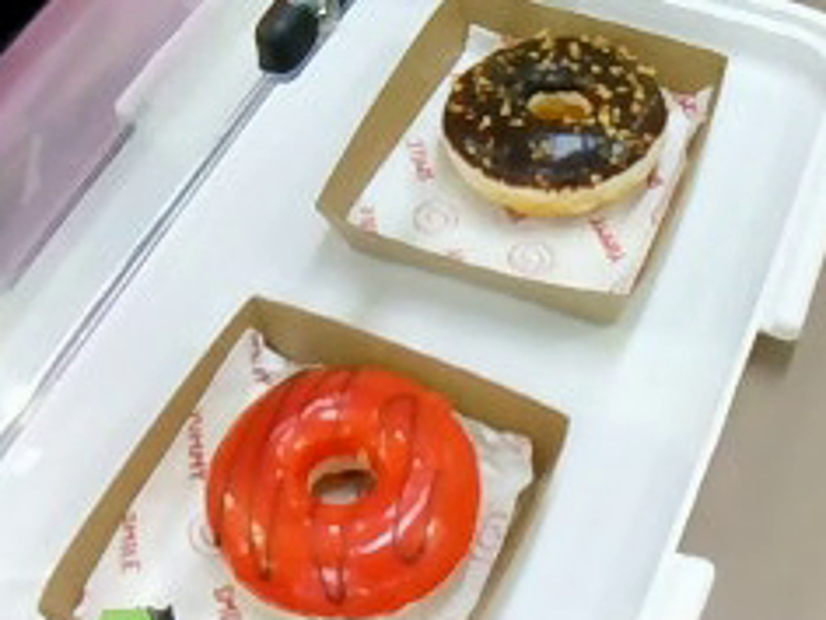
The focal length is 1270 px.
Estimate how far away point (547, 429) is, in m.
0.432
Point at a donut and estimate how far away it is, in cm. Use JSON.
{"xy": [313, 548], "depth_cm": 40.0}
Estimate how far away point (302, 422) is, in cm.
42.2
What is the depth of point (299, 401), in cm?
42.9
